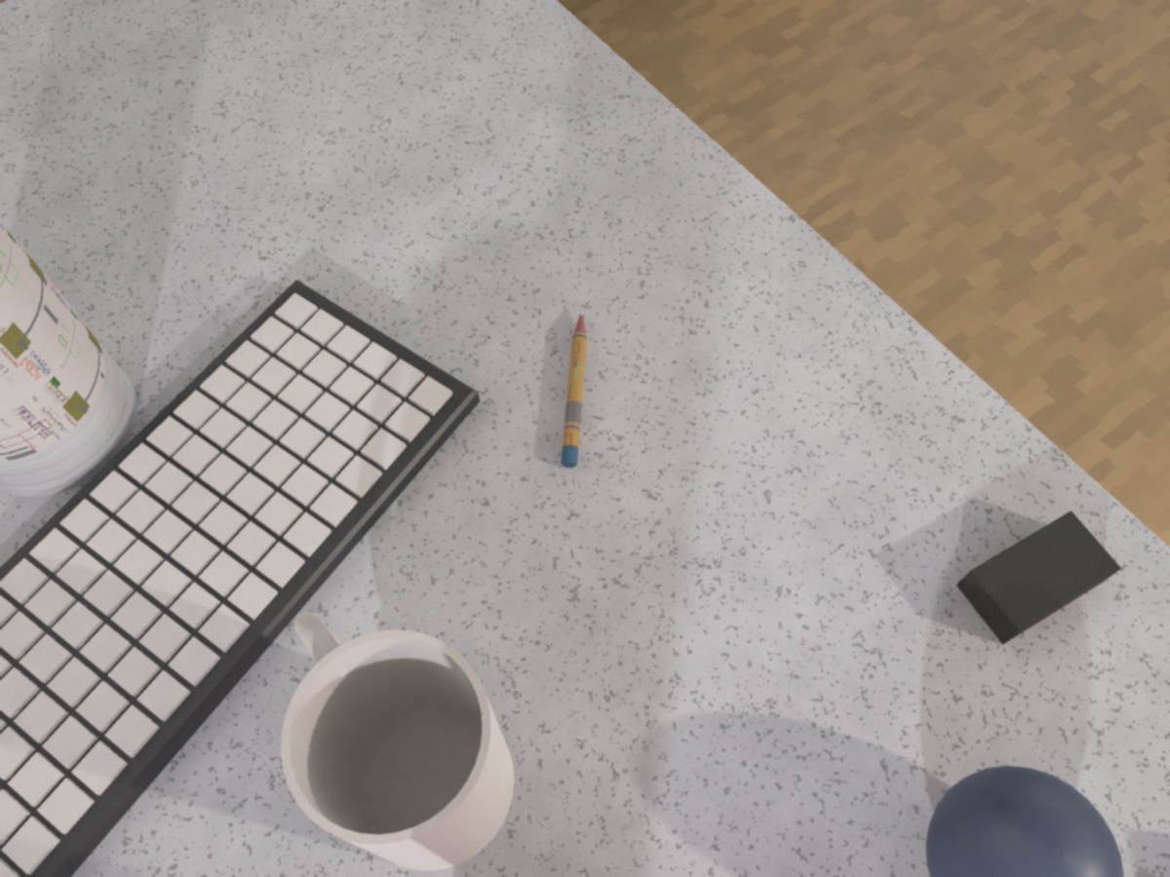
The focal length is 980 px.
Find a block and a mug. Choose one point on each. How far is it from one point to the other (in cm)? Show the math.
Block: pixel (1037, 577), depth: about 45.8 cm
Mug: pixel (396, 747), depth: about 44.0 cm
Difference across the image: about 30.6 cm
Depth difference = 45.8 - 44.0 = 1.8 cm
Distance = sqrt(difference across the image^2 + depth difference^2) = sqrt(30.6^2 + 1.8^2) = 30.7 cm
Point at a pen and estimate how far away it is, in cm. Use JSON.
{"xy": [574, 395], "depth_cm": 52.0}
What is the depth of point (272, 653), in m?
0.465
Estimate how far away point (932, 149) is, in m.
1.573
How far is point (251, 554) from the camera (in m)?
0.470
